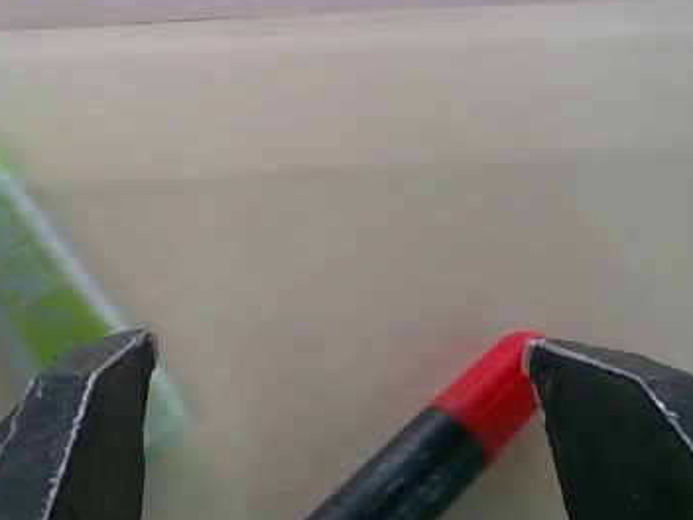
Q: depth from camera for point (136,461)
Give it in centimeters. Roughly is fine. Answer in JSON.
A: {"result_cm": 8}
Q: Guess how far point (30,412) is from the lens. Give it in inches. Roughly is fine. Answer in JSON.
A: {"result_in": 3}
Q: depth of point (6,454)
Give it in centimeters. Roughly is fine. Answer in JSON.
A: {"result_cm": 7}
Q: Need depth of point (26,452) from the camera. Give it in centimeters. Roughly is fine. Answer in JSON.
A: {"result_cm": 7}
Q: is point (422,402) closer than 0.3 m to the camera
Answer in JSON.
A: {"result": true}
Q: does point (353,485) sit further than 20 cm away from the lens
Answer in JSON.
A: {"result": false}
